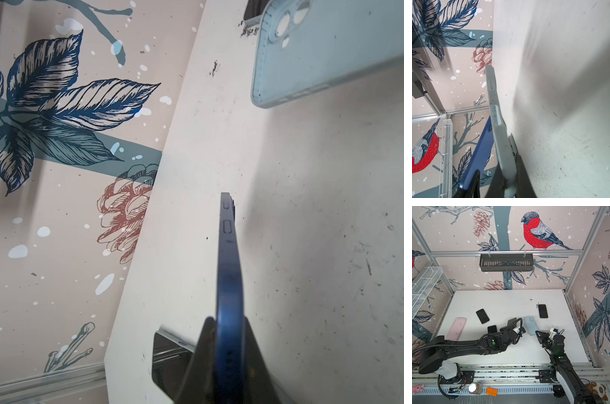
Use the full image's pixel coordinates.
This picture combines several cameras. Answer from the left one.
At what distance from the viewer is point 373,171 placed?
167mm

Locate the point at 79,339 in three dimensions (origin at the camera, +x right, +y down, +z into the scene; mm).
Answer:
(-332, 357, 674)

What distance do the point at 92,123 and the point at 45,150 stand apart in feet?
0.34

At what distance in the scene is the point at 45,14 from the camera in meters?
0.43

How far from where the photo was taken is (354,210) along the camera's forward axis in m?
0.17

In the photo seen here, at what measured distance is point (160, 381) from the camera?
1.235 ft

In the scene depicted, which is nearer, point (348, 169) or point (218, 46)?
point (348, 169)

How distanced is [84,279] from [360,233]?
64.4 centimetres

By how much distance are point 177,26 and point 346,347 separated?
0.61 m

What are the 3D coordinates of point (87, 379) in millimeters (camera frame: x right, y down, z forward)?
(-320, 470, 689)

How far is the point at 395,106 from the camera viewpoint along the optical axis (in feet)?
0.53

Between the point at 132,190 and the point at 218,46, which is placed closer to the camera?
the point at 218,46

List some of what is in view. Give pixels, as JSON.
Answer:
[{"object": "dark blue phone", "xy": [230, 266]}]

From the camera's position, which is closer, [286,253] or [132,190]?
[286,253]

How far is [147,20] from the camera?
0.49 meters

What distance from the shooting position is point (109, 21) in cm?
46.9

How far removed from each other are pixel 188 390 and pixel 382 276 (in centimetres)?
16.1

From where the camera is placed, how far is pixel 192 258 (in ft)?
1.24
